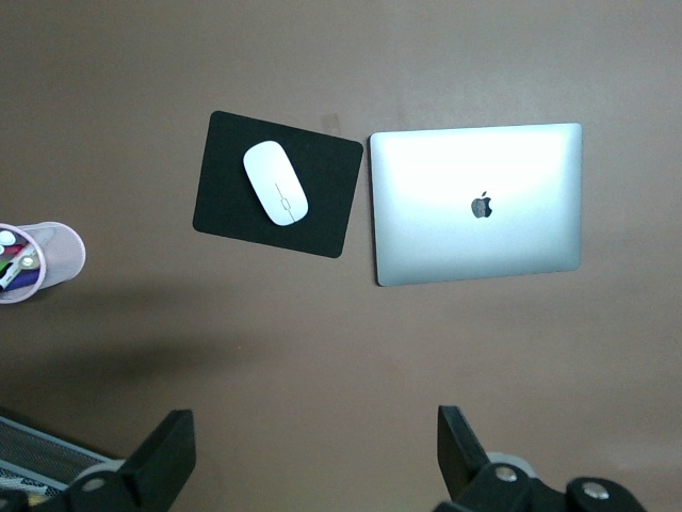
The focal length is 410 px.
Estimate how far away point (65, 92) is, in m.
0.523
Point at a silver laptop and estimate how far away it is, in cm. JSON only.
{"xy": [474, 203], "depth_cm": 57.7}
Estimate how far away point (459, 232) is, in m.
0.581
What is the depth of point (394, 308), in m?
0.599
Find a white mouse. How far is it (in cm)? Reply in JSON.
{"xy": [271, 173], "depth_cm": 53.8}
